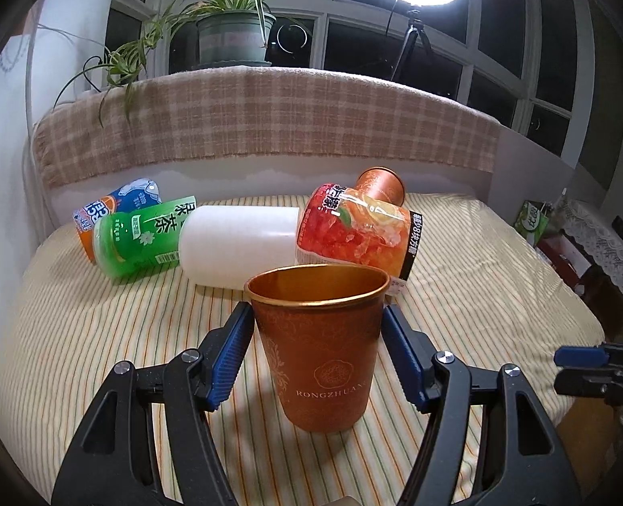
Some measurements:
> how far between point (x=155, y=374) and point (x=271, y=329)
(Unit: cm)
Taking depth into account, point (x=155, y=374) and point (x=271, y=329) are 5.2 centimeters apart.
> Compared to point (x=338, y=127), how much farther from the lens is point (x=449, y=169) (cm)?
Seen from the camera, point (x=449, y=169) lies further off than point (x=338, y=127) by about 9.2 centimeters.
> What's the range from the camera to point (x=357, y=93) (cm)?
Measured from the camera, point (x=357, y=93) is 30.1 centimeters away.
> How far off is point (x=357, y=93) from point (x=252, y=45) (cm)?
The estimated distance from point (x=357, y=93) to point (x=252, y=45) is 20.7 centimeters.
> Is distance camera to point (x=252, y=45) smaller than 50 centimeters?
yes
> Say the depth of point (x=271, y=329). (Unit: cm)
Point (x=271, y=329) has a depth from the camera of 9.9 centimeters.
